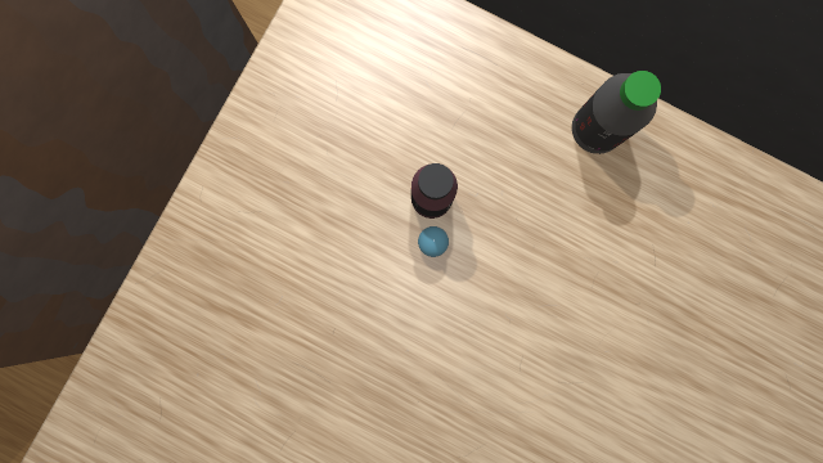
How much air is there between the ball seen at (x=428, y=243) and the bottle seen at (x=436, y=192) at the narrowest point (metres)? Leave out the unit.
0.01
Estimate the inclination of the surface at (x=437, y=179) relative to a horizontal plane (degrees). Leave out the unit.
0
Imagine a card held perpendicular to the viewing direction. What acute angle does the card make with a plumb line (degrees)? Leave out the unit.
85
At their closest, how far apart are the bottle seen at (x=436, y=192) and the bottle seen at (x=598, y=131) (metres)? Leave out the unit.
0.14
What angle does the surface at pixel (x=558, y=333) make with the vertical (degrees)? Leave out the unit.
90
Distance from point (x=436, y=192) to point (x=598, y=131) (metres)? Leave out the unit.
0.17
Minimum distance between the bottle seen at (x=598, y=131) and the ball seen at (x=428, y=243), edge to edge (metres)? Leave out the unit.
0.16
